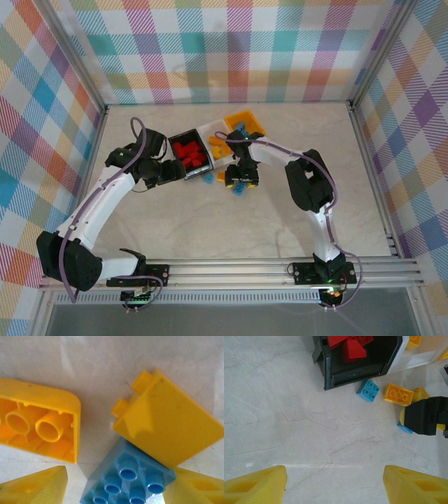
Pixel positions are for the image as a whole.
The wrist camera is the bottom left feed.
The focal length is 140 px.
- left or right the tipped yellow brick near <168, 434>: right
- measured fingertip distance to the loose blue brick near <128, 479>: 27 mm
